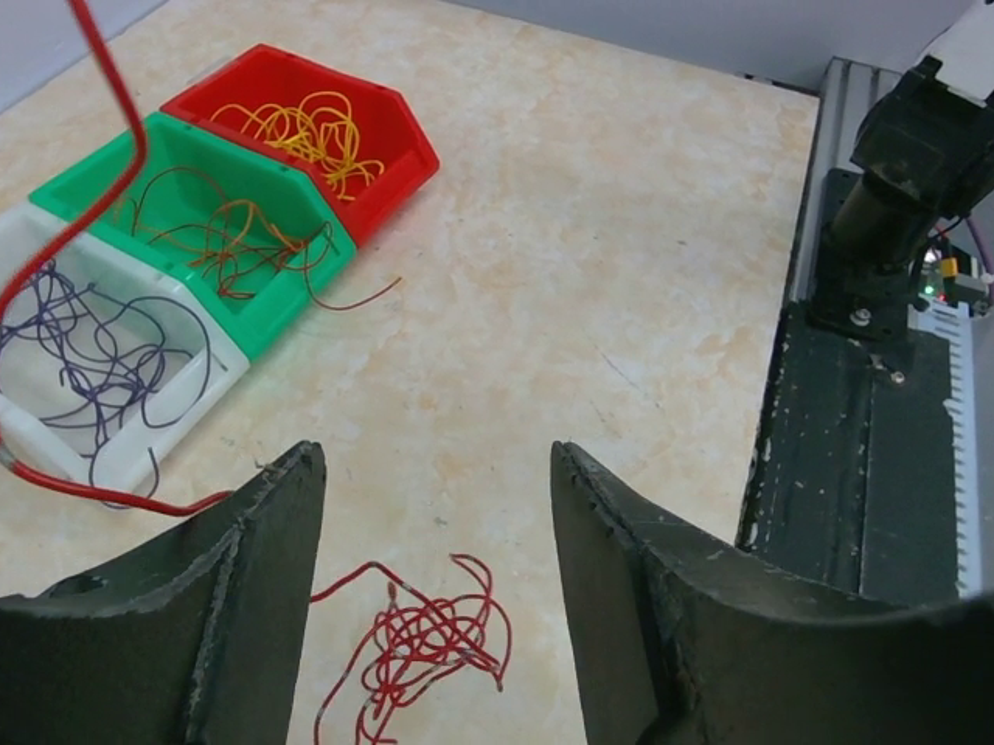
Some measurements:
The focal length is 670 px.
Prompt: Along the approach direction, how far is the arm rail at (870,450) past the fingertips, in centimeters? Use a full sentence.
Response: Looking down the gripper's axis, the fingertips are behind the arm rail at (870,450) by 16 cm.

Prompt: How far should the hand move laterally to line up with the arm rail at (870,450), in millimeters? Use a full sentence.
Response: The side-to-side move that centers the gripper on the arm rail at (870,450) is 284 mm right.

